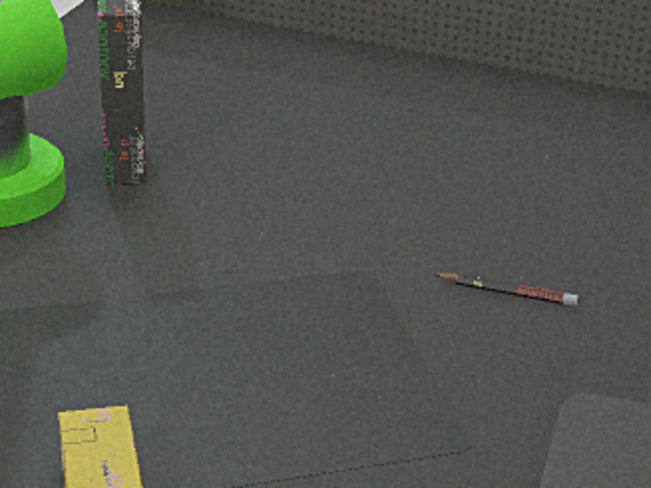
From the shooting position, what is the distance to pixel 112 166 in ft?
4.851

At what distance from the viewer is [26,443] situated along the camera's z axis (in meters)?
1.150

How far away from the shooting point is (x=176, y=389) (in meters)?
1.211

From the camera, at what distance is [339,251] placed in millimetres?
1398

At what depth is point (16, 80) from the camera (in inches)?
54.18

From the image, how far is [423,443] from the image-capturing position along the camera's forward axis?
1.160 m
